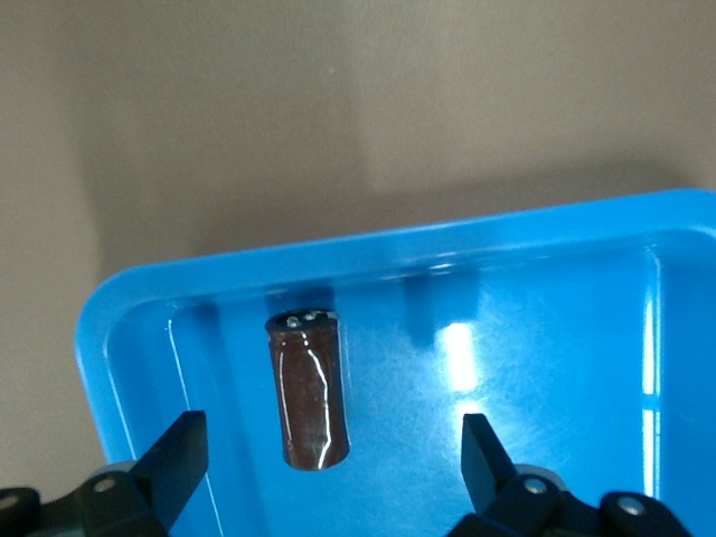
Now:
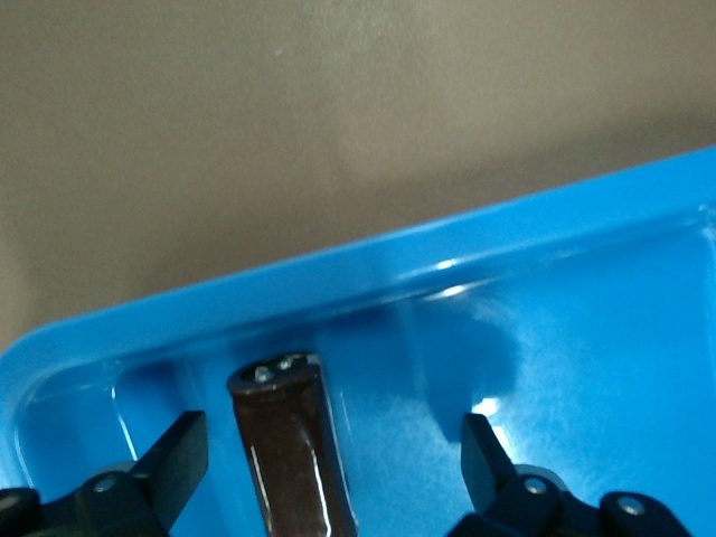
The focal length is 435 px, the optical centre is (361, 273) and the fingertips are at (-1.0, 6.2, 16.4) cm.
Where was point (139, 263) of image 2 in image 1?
[200, 225]
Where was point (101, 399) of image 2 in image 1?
[162, 329]
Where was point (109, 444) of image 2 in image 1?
[165, 365]
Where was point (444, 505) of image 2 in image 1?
[417, 438]
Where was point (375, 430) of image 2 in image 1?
[371, 375]
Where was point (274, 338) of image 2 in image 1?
[301, 295]
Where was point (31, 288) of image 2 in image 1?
[111, 234]
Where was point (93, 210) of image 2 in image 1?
[167, 179]
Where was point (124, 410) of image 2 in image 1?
[177, 339]
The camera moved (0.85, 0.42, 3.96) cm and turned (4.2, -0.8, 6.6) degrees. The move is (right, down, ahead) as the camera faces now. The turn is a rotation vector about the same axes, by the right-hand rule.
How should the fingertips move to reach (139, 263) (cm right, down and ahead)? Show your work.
Same point in image 1: (200, 225)
Lens distortion: small
Without the rotation = (200, 225) rotated by (-4.2, 0.8, -6.6) degrees = (205, 275)
Shift in x = 205 - 139 = 66 px
Pixels from centre = 205 - 361 = -156 px
Depth = (focal length * move right - pixels from centre * move ahead) / shift = (435 * 0.85 - (-156) * 3.96) / 66 = (369.75 - (-617.76)) / 66 = 987.51 / 66 = 15.0 cm
Right of the camera = (x - centre x) * depth / focal length = (139 - 361) * 15.0 / 435 = -7.7 cm
Down from the camera = (y - centre y) * depth / focal length = (263 - 273) * 15.0 / 435 = -0.3 cm
From the fingertips = (right, down, depth) - fingertips = (-7.7, -0.3, 15.0) - (-1.0, 6.2, 16.4) = (-6.7, -6.5, -1.4) cm
Between the fingers? no
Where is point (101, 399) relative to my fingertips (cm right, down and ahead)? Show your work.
Same point in image 1: (162, 329)
Lens distortion: small
Without the rotation = (162, 329) rotated by (-4.2, 0.8, -6.6) degrees = (176, 384)
Shift in x = 176 - 101 = 75 px
Pixels from centre = 176 - 361 = -185 px
Depth = (focal length * move right - pixels from centre * move ahead) / shift = (435 * 0.85 - (-185) * 3.96) / 75 = (369.75 - (-732.6)) / 75 = 1102.35 / 75 = 14.7 cm
Right of the camera = (x - centre x) * depth / focal length = (101 - 361) * 14.7 / 435 = -8.8 cm
Down from the camera = (y - centre y) * depth / focal length = (399 - 273) * 14.7 / 435 = 4.3 cm
From the fingertips = (right, down, depth) - fingertips = (-8.8, 4.3, 14.7) - (-1.0, 6.2, 16.4) = (-7.8, -1.9, -1.7) cm
Between the fingers? no
